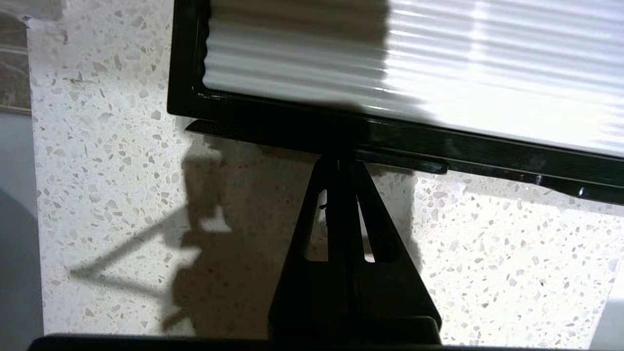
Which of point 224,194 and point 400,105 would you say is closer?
point 400,105

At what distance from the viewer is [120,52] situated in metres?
0.15

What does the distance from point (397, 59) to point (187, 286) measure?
0.16 meters

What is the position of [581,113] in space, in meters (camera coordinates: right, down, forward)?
(0.075, -0.019, 0.088)

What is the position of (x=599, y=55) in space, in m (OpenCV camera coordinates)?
(0.078, -0.034, 0.085)

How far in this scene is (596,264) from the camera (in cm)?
17.2

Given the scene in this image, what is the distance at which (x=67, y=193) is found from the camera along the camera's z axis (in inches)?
6.48

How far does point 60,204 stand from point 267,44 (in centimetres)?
15.3

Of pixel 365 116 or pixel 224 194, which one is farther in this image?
pixel 224 194

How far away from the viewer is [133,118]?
0.16 metres

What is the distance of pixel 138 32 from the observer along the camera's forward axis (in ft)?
0.49

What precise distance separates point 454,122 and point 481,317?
142 mm

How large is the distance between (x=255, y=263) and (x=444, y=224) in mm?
104

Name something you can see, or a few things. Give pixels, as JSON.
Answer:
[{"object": "thin drawer lip", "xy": [404, 164]}]

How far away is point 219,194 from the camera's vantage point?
6.47 inches

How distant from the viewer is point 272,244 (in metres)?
0.17

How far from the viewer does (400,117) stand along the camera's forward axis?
0.292 ft
